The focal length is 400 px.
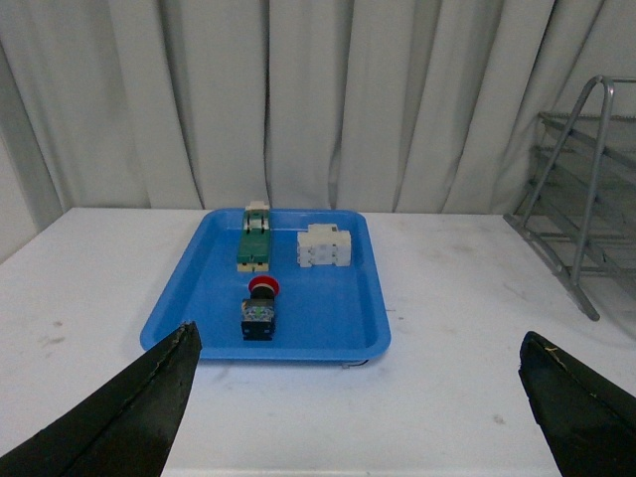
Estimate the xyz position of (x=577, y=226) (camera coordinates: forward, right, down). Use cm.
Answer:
(57.7, 38.2, -2.7)

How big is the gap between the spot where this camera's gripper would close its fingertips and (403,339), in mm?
383

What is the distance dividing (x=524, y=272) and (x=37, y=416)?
612mm

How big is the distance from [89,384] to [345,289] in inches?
12.28

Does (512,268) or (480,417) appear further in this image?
(512,268)

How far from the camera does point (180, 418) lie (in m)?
0.092

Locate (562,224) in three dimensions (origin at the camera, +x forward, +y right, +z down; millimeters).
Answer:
(589, 367, -30)

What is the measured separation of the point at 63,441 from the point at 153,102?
64.6 centimetres

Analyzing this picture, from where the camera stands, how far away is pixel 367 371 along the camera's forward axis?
1.381 ft

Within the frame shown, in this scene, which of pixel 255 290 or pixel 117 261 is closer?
pixel 255 290

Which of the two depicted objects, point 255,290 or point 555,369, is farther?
point 255,290

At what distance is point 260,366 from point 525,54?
566 millimetres

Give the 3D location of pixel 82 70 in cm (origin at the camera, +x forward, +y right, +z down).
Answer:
(60.5, -36.2, -26.8)

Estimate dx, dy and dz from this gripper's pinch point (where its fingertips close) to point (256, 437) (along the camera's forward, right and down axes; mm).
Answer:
(252, -63, 152)

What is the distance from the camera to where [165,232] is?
2.182 feet

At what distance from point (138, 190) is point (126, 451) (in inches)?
28.57

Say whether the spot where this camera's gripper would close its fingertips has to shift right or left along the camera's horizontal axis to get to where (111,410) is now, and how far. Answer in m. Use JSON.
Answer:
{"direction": "left", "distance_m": 0.045}

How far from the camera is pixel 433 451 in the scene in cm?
34.5

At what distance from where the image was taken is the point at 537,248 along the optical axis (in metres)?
0.631

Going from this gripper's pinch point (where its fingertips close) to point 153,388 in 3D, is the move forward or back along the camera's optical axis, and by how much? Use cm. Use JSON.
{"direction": "back", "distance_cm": 2.5}

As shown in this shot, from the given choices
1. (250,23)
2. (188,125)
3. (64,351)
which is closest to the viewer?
(64,351)

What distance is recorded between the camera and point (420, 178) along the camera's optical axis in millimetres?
690

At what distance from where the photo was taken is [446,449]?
0.347 meters

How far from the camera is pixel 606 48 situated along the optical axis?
0.578 metres

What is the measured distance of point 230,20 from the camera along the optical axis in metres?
0.560

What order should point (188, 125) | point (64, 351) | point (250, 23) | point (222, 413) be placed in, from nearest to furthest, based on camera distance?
point (222, 413), point (64, 351), point (250, 23), point (188, 125)

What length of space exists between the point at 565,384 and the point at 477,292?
1.589 feet
